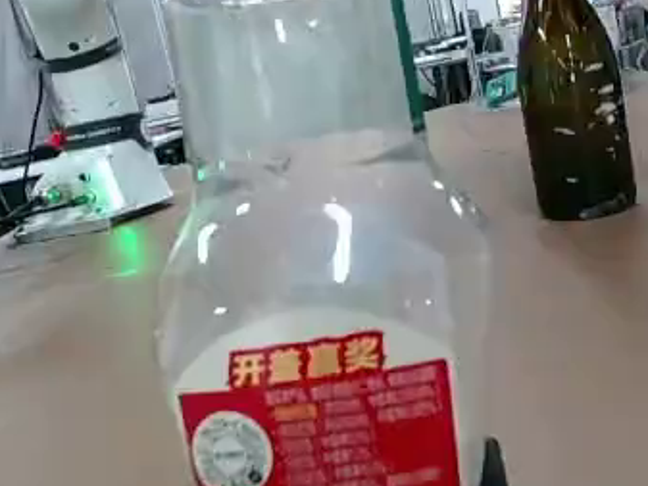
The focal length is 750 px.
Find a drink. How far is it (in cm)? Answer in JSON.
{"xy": [325, 285], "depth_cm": 10.7}
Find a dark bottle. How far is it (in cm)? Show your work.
Pixel: (570, 68)
Edges: (520, 45), (605, 31)
Size in pixels = √((605 - 520)² + (45 - 31)²) = 86 px
Actual size ≈ 7.1 cm
Distance = focal length × actual size / size in pixels = 750 × 7.1 / 86 = 61.9 cm
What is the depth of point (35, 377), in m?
0.517
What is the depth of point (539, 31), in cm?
61.4
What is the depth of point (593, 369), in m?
0.368
